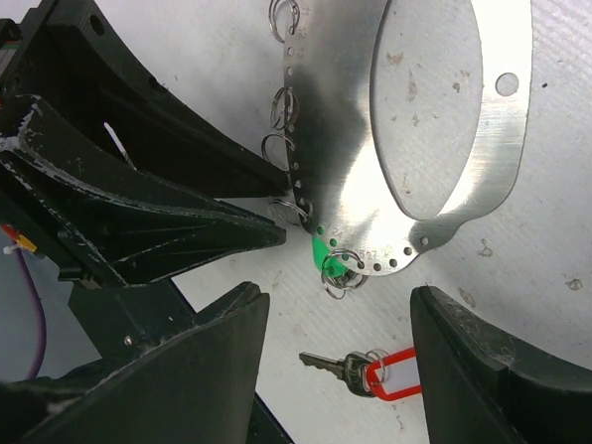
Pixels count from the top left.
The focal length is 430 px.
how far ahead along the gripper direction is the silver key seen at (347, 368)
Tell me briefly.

0.016 m ahead.

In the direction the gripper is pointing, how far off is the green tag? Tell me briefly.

0.055 m from the fingertips.

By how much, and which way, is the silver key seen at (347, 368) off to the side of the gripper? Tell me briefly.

0.004 m right, approximately.

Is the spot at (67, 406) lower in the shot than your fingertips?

Yes.

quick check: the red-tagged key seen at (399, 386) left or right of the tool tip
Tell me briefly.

Right, judging by the image.

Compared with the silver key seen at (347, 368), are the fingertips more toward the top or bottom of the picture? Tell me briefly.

The fingertips are closer to the top edge than the silver key seen at (347, 368).

